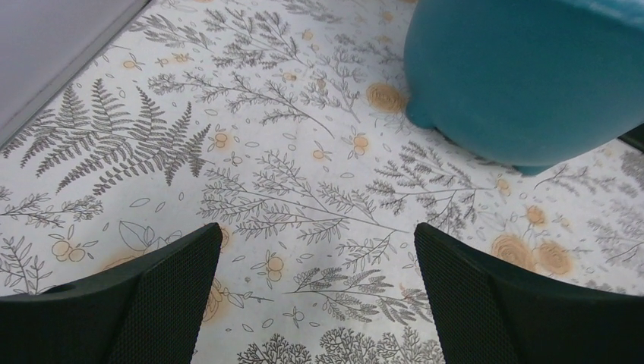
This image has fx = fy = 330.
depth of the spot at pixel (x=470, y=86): 24 cm
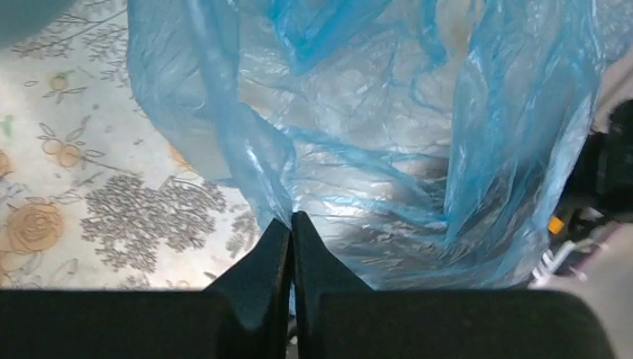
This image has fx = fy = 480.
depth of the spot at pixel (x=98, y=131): 28 cm
